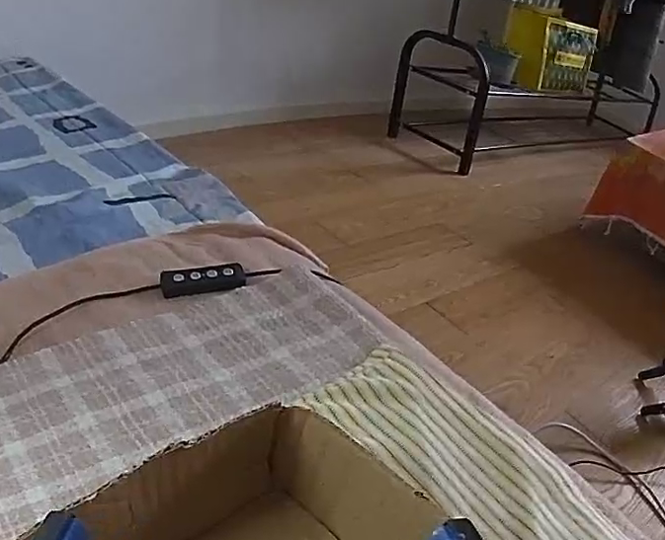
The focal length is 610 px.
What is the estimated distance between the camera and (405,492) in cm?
26.3

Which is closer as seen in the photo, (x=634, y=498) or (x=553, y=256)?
(x=634, y=498)

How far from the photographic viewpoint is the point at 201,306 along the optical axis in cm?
46.1

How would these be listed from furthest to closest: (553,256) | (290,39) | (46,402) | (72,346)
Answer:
1. (290,39)
2. (553,256)
3. (72,346)
4. (46,402)

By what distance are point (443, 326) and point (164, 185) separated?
596 mm

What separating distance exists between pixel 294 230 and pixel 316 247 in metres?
0.08

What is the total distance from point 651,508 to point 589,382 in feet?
0.93

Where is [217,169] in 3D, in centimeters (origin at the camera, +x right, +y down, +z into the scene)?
(-29.2, -26.7, 155.8)

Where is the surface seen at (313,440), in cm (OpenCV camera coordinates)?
(-0.9, 8.4, 29.4)

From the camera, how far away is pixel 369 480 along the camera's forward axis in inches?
10.87

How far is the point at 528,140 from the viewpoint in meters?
2.21

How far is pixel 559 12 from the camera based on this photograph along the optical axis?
1996 mm

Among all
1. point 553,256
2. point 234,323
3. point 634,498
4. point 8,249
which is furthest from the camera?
point 553,256

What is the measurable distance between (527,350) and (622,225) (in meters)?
0.72

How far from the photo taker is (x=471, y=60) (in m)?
2.03

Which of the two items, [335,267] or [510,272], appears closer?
[335,267]

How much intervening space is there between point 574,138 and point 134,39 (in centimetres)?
181.0

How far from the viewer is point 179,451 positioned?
0.26 metres

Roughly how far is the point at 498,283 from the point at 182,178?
2.532ft

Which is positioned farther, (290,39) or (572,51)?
(572,51)

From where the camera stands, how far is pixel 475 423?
389 mm

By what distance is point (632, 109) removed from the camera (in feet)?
9.24

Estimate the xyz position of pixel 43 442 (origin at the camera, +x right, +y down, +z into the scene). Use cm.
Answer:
(-17.3, 10.1, 32.6)
